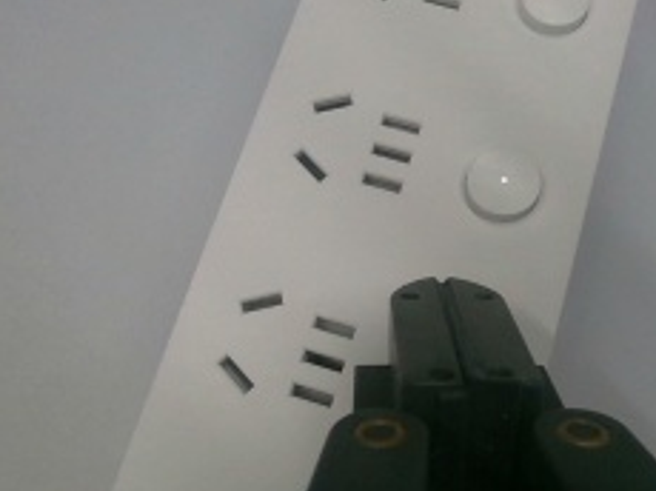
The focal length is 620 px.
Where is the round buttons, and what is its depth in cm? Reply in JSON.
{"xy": [503, 184], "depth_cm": 11.6}
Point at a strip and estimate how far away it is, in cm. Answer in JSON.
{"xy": [369, 195], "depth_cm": 11.8}
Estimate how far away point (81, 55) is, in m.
0.16
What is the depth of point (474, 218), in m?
0.12
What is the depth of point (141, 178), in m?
0.15
